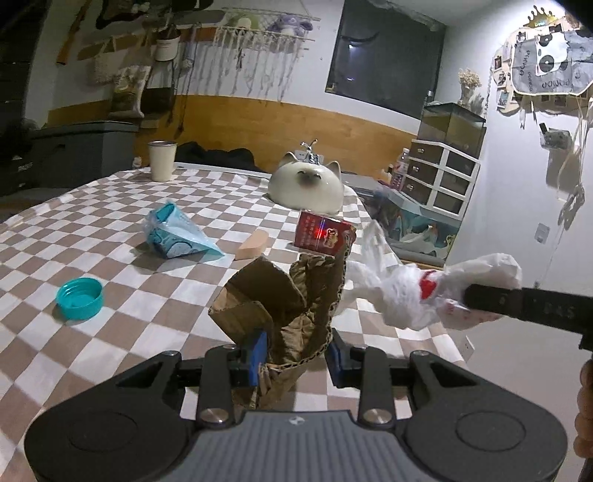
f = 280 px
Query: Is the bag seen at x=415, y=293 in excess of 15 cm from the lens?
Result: yes
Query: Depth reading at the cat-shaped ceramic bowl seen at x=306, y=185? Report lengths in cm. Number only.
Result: 57.8
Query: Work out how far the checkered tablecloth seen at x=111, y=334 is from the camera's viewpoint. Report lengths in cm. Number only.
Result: 19.0
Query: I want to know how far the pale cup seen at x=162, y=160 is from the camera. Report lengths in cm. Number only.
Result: 62.0
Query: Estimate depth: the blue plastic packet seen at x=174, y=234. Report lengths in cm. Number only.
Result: 28.4
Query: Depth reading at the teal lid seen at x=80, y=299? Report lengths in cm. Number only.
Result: 20.8
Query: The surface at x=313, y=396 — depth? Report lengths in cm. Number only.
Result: 18.5
